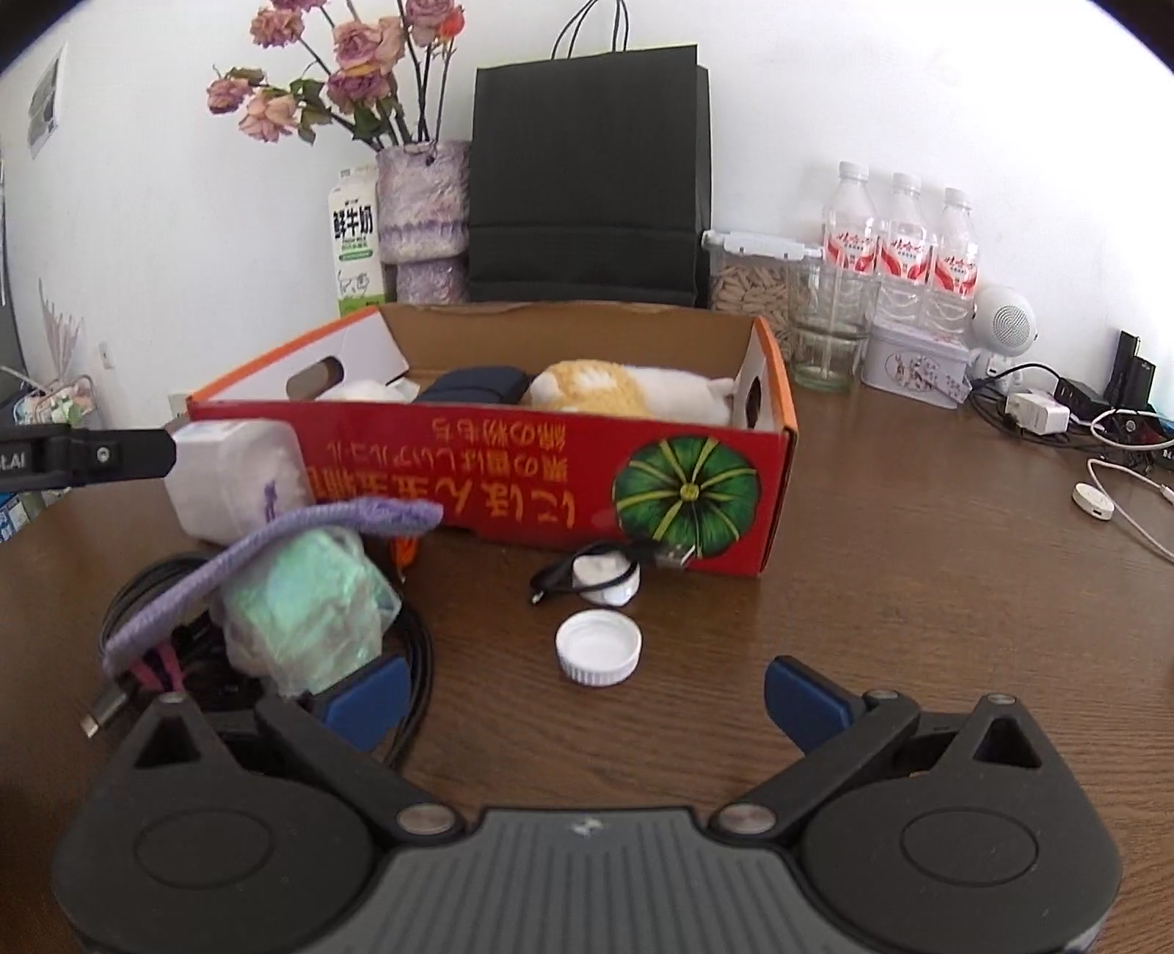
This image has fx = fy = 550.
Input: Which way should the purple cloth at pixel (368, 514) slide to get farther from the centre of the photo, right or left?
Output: left
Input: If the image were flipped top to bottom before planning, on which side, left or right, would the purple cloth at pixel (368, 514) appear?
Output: left
